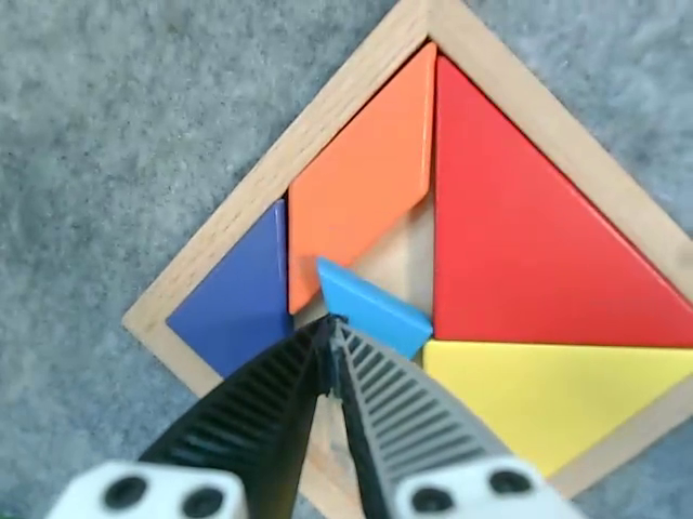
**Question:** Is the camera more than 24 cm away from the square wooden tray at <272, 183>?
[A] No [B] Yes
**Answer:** [A] No

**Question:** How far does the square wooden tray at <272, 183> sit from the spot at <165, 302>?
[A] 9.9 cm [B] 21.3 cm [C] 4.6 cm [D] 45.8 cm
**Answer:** [C] 4.6 cm

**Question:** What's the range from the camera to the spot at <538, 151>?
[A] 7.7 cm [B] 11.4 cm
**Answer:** [B] 11.4 cm

